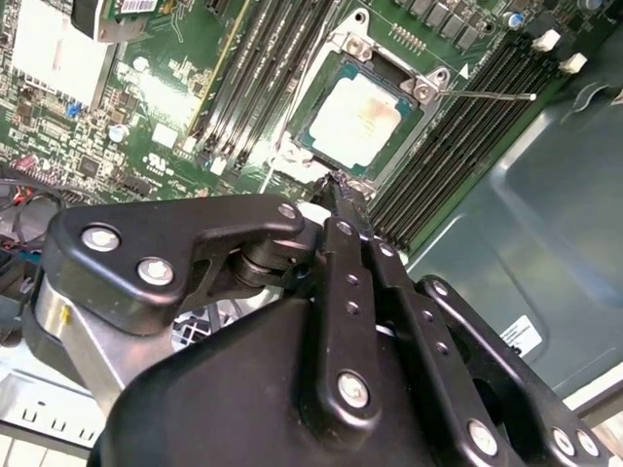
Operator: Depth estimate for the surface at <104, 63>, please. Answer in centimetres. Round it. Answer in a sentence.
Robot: Looking through the camera, the surface at <104, 63> is about 21 cm away.
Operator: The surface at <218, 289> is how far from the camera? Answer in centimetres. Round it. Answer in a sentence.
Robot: The distance between the lens and the surface at <218, 289> is 11 cm.
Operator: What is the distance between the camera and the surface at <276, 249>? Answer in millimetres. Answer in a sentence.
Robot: Relative to the camera, the surface at <276, 249> sits at a depth of 111 mm.
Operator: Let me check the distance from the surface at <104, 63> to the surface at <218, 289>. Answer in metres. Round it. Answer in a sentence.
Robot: The Euclidean distance from the surface at <104, 63> to the surface at <218, 289> measures 0.17 m.
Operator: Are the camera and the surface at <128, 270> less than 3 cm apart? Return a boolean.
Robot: False
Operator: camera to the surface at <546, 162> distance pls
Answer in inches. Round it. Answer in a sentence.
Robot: The range from the camera to the surface at <546, 162> is 8 in.
